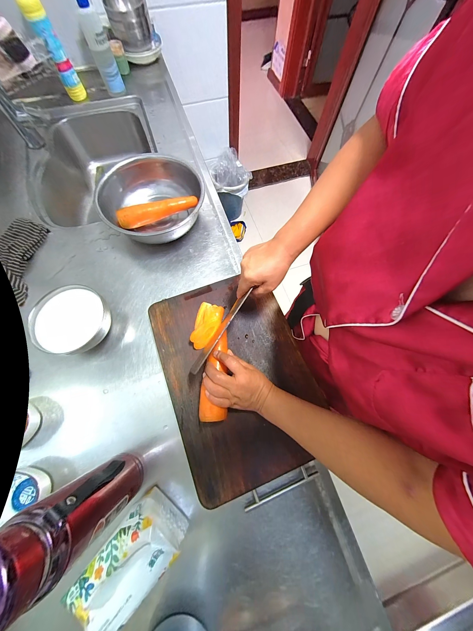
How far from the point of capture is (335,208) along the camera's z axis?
0.305 metres

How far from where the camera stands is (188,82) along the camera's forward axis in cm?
107.6

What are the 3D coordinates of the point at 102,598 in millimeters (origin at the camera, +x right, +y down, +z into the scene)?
(-168, 357, 261)

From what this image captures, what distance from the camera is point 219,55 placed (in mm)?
1036

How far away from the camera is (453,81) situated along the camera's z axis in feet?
0.484

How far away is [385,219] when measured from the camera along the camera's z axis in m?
0.195

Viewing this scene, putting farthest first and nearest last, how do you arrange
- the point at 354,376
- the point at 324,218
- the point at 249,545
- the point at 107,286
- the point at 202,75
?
the point at 202,75 → the point at 107,286 → the point at 249,545 → the point at 324,218 → the point at 354,376

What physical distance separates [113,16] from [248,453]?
4.633 feet

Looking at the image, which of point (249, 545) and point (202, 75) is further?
point (202, 75)

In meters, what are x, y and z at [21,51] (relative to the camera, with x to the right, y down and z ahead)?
(-0.440, -0.539, 0.424)

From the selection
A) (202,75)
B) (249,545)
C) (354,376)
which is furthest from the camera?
(202,75)

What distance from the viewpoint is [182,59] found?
3.289ft

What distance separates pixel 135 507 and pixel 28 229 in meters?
0.683

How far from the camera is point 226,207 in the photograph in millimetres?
1497

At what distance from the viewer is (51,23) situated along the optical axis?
0.630 meters

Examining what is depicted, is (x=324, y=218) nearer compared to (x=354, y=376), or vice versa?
(x=354, y=376)

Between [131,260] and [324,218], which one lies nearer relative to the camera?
[324,218]

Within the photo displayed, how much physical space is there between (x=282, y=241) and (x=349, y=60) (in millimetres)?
1724

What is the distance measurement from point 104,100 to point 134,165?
20.36 inches

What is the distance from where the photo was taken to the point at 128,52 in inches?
32.25

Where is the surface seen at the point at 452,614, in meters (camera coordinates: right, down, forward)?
(0.361, 0.499, 0.346)

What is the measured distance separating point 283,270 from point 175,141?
27.46 inches

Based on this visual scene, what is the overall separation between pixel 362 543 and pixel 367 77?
198.0 cm
